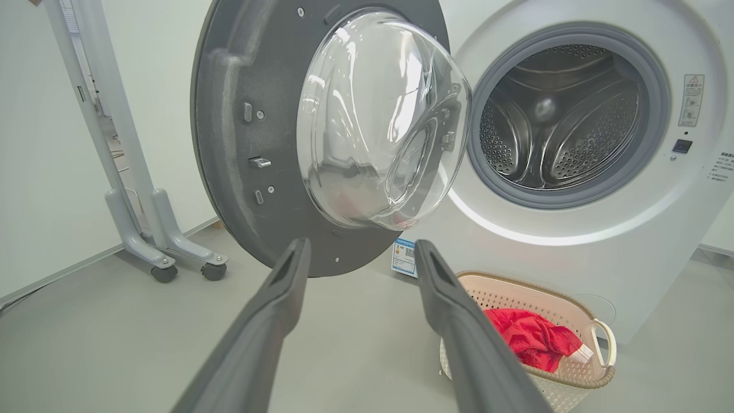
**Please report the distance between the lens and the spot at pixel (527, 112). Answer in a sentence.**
The spot at pixel (527, 112) sits about 77 cm away.

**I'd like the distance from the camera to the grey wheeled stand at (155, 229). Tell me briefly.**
Maybe 71 cm.

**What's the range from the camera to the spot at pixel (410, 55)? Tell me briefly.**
Depth: 31 cm.

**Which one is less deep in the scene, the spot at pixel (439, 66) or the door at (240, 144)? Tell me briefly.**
The door at (240, 144), it seems.

